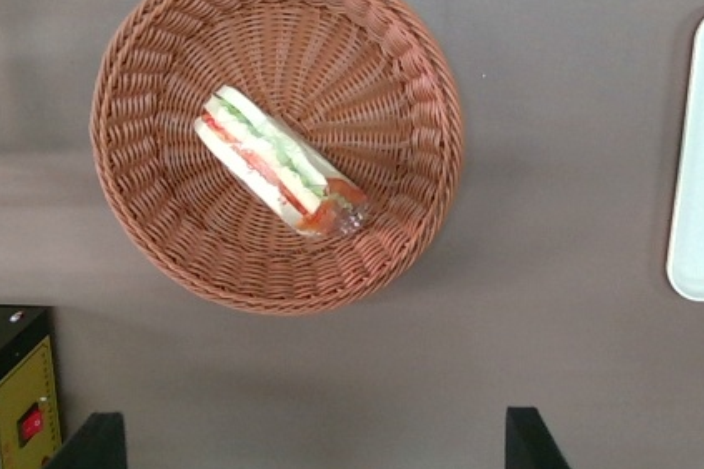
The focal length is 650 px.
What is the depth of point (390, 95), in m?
0.543
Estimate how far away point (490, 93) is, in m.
0.553
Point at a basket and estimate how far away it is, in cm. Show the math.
Location: (155, 223)
Endpoints: (96, 160), (458, 104)
Apparent span = √((458 − 96)² + (160 − 104)²) = 366 px
True span ≈ 29.0 cm
Depth = focal length × true span ÷ apparent span = 650 × 29.0 ÷ 366 = 51.5 cm
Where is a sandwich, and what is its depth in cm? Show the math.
Location: (275, 162)
Endpoints: (256, 195), (302, 142)
Apparent span = √((302 − 256)² + (195 − 142)²) = 70 px
True span ≈ 5.1 cm
Depth = focal length × true span ÷ apparent span = 650 × 5.1 ÷ 70 = 47.4 cm
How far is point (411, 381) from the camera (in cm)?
61.8
